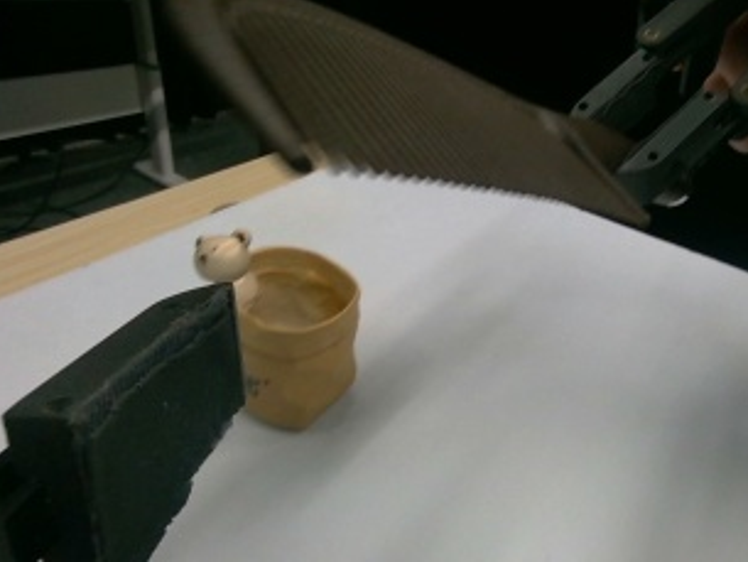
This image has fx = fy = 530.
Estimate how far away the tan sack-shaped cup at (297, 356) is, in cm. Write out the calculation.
Physical size ≈ 10.2 cm
Opposite edges: (297, 249), (297, 428)
Size in pixels = 428 - 249 = 179 px
Depth = focal length × physical size / size in pixels = 530 × 10.2 / 179 = 30.2 cm
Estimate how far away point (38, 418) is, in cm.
5.1
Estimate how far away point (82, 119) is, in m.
1.530
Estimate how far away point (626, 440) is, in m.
0.335
